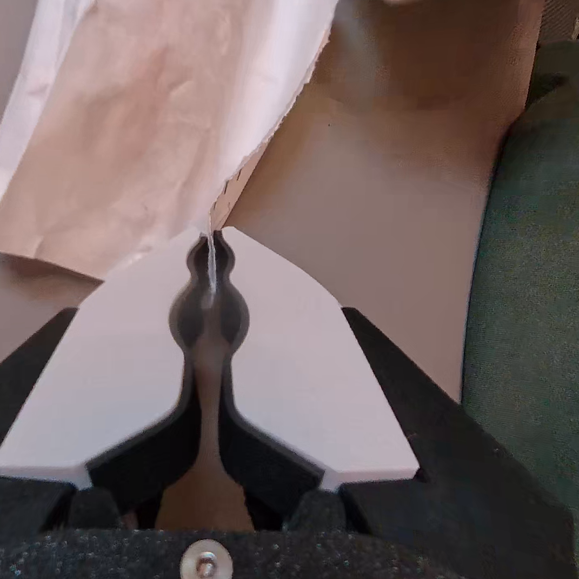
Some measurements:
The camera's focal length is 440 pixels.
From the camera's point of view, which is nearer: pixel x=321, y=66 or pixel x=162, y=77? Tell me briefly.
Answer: Should be pixel x=162, y=77.
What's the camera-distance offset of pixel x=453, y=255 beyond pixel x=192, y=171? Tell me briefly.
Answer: Estimated 11.8 cm.
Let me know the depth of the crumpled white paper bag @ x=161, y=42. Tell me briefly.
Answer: It's 10.7 cm away.
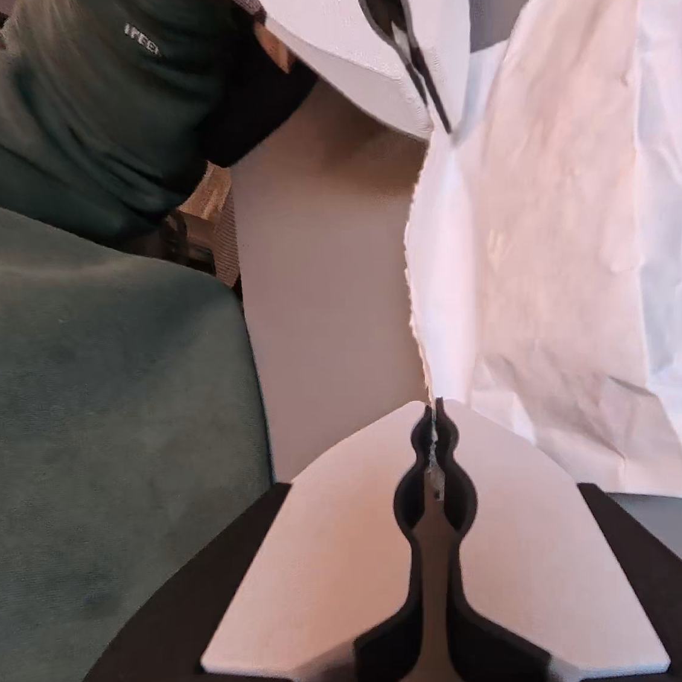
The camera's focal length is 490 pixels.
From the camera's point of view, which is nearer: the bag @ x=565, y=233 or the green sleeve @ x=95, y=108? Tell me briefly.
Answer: Should be the bag.
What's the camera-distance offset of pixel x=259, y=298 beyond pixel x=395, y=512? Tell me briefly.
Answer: Estimated 23.2 cm.
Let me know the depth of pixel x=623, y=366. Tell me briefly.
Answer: It's 9.4 cm away.
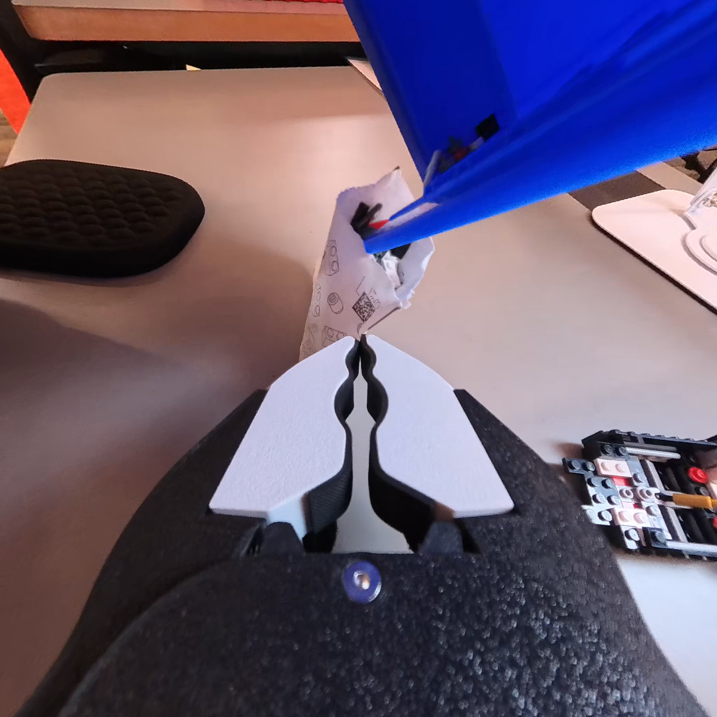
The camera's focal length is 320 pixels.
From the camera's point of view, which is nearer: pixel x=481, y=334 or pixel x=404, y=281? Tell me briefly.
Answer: Should be pixel x=404, y=281.
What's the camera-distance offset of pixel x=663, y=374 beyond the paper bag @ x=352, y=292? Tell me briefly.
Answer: Estimated 8.0 cm.
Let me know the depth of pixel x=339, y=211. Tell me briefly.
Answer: It's 13.9 cm away.
